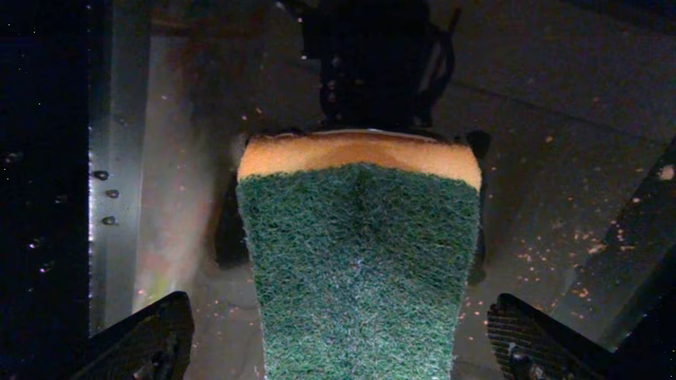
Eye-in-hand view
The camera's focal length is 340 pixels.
Prompt: What's the camera depth reading for the point at (563, 26)?
A) 8.0 cm
B) 2.2 cm
C) 4.2 cm
Response: A

Prompt: What's the camera depth reading for the point at (233, 353)?
A) 12.5 cm
B) 7.7 cm
Response: A

Prompt: What's the camera depth reading for the point at (395, 276)?
A) 13.1 cm
B) 7.9 cm
Response: B

Prompt: What's the camera depth reading for the point at (111, 139)?
A) 17.3 cm
B) 59.3 cm
C) 32.1 cm
D) 9.4 cm
Response: D

Prompt: What's the camera depth reading for the point at (213, 282)?
A) 24.0 cm
B) 11.3 cm
Response: B

Prompt: What's the camera depth reading for the point at (170, 60)?
A) 4.5 cm
B) 8.6 cm
Response: B

